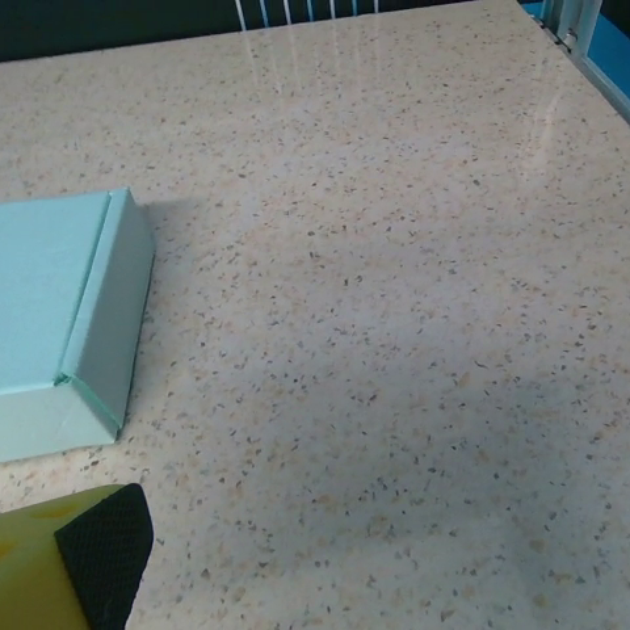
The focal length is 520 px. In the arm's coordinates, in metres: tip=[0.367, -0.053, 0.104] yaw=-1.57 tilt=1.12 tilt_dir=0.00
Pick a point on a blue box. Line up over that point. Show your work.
Blue box: pixel (47, 330)
Spot straight below the gripper: (401, 604)
Error right in the picture ≈ -0.127 m
Error up in the picture ≈ 0.082 m
Picture right, in the arm's axes = (cos(yaw), sin(yaw)) = (cos(-1.57), sin(-1.57)) = (0.001, -1.000)
Picture up, in the arm's axes = (-sin(yaw), cos(yaw)) = (1.000, 0.001)
Move = error right × picture right + error up × picture up = -0.127 × (0.001, -1.000) + 0.082 × (1.000, 0.001) = (0.082, 0.127) m
Target = tip + move = (0.367, -0.053) + (0.082, 0.127) = (0.449, 0.074) m
Length of the move = √(0.082² + 0.127²) = 0.151 m
Lined up to begin with (within 0.02 m)? 0.151 ≥ 0.02, so no
